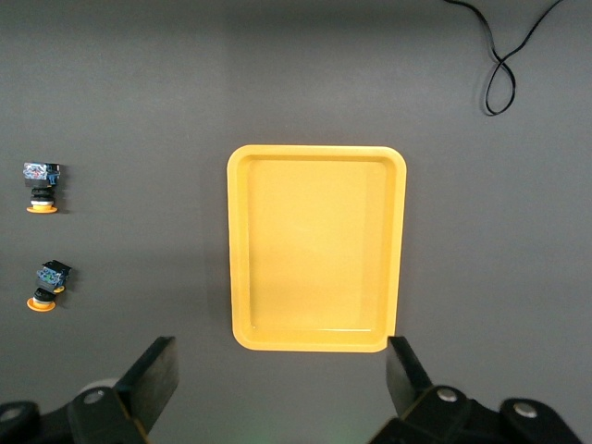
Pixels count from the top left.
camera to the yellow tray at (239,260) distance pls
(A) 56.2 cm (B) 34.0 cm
A
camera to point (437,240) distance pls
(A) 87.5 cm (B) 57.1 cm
B
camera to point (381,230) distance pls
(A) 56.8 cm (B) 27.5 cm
A
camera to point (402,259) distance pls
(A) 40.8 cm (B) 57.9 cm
B
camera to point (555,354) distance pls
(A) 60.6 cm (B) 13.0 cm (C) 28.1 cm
A
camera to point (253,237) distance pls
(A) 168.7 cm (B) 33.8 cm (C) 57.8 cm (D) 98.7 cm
C
